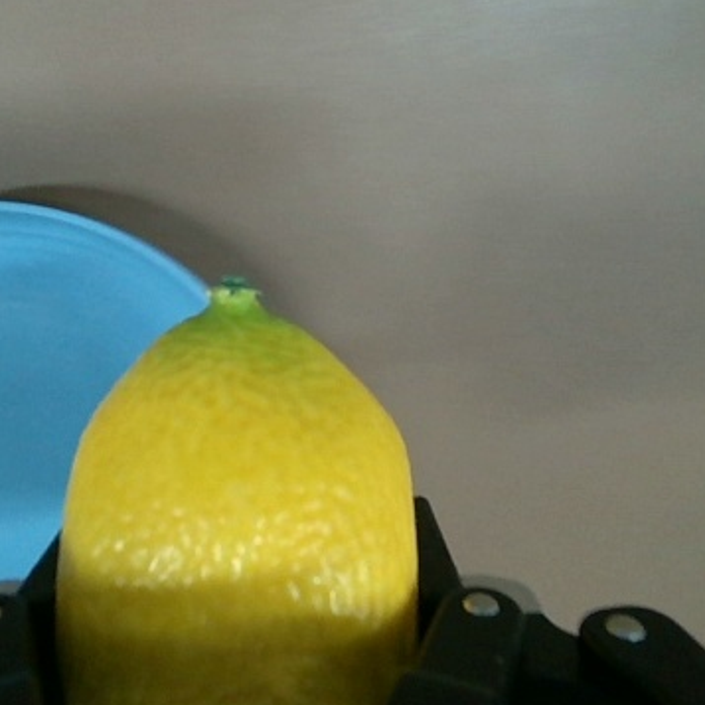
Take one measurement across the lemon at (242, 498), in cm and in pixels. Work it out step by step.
True size ≈ 5.3 cm
Edges: (68, 498), (411, 498)
Size in pixels = 411 - 68 = 343 px
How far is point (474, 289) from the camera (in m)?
0.28
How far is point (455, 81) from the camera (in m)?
0.26
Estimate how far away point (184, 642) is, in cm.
9.9
